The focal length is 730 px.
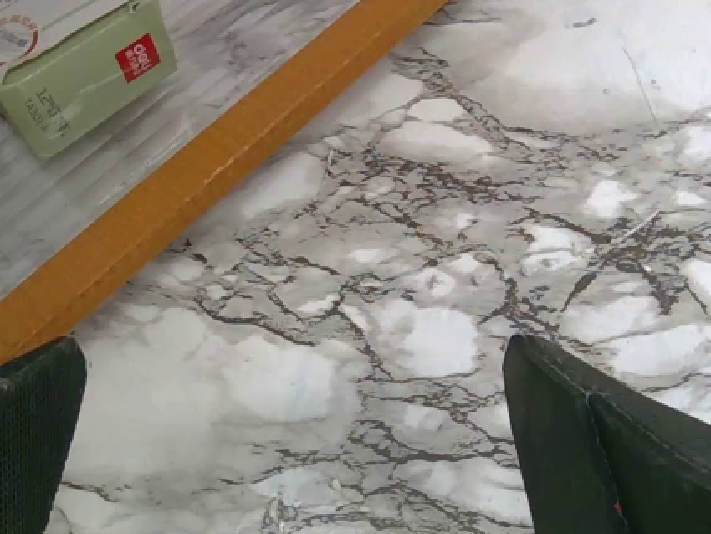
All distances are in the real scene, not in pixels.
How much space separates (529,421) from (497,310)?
72mm

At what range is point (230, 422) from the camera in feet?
0.639

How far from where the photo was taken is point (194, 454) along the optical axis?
0.192 metres

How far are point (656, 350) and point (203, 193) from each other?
5.21 inches

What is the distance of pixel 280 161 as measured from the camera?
235mm

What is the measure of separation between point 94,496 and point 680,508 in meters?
0.154

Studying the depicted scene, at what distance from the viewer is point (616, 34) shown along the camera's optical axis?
249 millimetres

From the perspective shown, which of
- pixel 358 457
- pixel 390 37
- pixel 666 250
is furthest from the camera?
pixel 390 37

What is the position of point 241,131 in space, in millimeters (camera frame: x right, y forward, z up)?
(-34, 216, 41)

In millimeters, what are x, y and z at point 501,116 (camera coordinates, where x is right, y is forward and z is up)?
(47, 236, 49)

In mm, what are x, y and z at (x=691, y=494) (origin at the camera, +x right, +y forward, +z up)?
(35, 78, -24)

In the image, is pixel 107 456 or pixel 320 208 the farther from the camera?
pixel 320 208

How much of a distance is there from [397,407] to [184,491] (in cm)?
6.0

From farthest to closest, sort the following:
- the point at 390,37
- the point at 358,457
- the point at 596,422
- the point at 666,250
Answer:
the point at 390,37 > the point at 666,250 > the point at 358,457 > the point at 596,422

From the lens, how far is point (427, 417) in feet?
0.629

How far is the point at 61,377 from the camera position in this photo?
0.134 meters

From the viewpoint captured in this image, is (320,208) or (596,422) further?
(320,208)

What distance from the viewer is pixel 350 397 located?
0.643 ft

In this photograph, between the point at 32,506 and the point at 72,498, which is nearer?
the point at 32,506

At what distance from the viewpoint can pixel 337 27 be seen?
23.5cm

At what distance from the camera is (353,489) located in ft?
0.605

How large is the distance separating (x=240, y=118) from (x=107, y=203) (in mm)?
52

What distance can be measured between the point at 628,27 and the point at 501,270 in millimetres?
105
